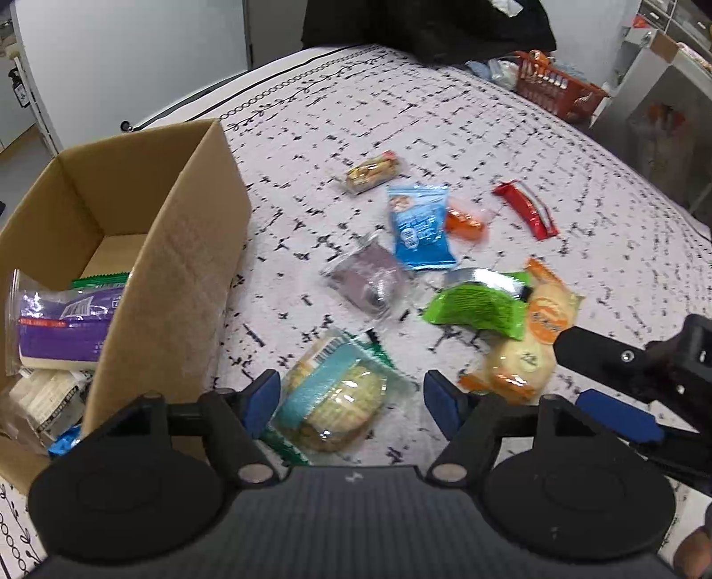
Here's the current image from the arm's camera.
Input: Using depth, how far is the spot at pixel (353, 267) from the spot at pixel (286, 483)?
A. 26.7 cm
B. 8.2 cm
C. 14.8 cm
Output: C.
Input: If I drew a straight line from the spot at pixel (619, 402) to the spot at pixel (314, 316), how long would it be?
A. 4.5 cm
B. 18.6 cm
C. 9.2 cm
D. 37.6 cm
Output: B.
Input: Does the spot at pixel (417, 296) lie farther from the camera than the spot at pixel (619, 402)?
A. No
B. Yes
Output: B.
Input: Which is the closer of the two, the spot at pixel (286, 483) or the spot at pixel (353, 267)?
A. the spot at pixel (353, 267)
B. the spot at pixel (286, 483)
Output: B.
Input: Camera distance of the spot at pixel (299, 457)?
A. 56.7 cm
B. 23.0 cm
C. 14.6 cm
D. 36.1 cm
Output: C.
